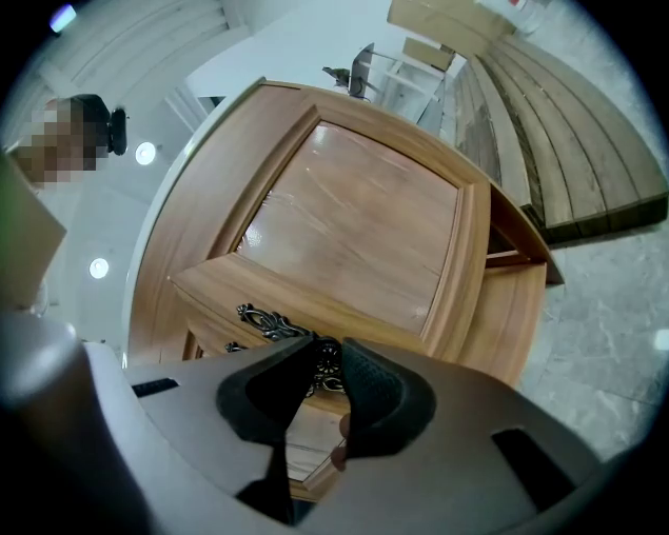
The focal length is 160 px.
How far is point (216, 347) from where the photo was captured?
0.122m

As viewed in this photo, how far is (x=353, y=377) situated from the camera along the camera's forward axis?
3.28 inches

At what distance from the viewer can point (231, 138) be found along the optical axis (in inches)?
5.25

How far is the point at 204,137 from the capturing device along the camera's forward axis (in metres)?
0.129

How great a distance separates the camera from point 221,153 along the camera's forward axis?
0.132 meters

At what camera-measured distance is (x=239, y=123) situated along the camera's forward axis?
5.25 inches

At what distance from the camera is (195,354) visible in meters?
0.120

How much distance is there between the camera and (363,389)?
0.245 feet

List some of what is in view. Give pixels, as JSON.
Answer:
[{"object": "dark ornate handle", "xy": [264, 320]}]
